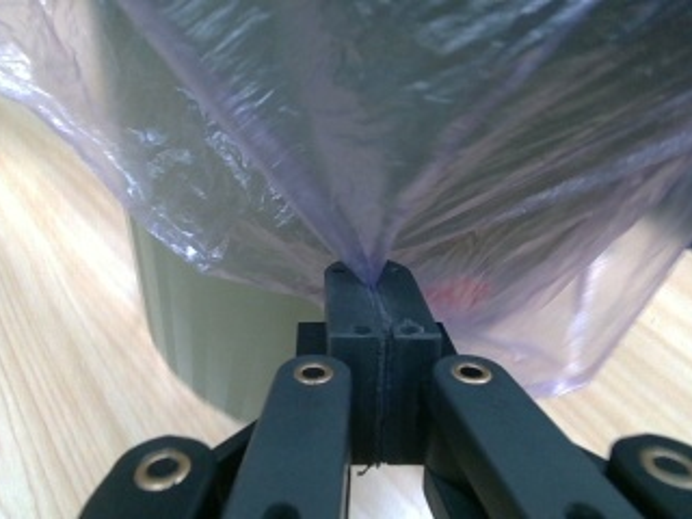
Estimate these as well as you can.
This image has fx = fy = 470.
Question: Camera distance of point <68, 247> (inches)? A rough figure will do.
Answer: Approx. 9 inches.

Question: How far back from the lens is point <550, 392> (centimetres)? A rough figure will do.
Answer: Approx. 25 centimetres.

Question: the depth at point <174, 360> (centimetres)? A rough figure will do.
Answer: Approx. 19 centimetres.

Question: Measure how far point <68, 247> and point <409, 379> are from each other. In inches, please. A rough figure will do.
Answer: Approx. 9 inches.

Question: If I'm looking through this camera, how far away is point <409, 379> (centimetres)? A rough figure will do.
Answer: Approx. 8 centimetres.

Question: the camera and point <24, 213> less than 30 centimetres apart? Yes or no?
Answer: Yes.

